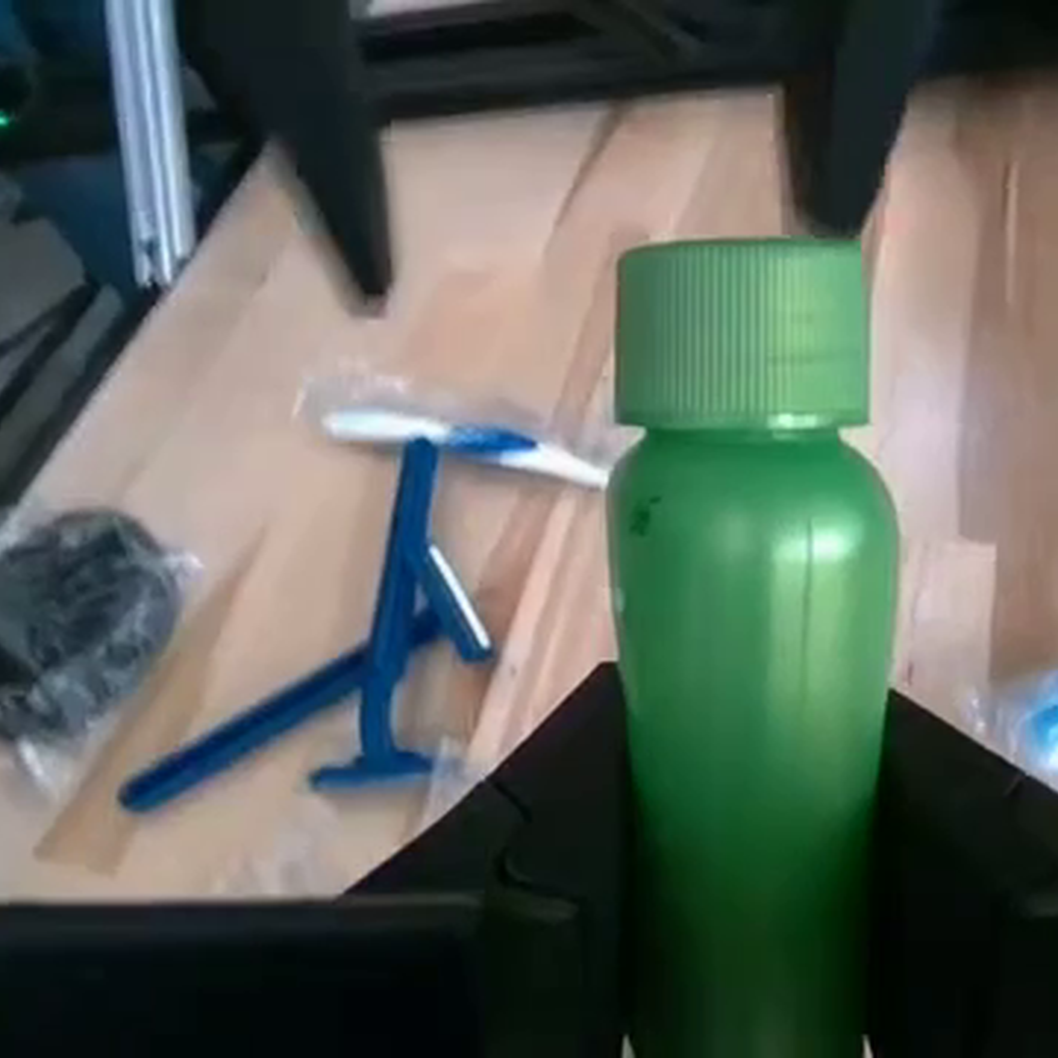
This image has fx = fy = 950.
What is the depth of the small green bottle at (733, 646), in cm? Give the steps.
Physical size ≈ 2.3 cm
Opposite edges: (618, 646), (891, 646)
Apparent size = 891 - 618 = 273 px
Depth = focal length * physical size / apparent size = 950 * 2.3 / 273 = 8.0 cm
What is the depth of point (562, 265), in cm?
37.0
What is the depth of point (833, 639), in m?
0.076
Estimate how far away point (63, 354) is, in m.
1.967
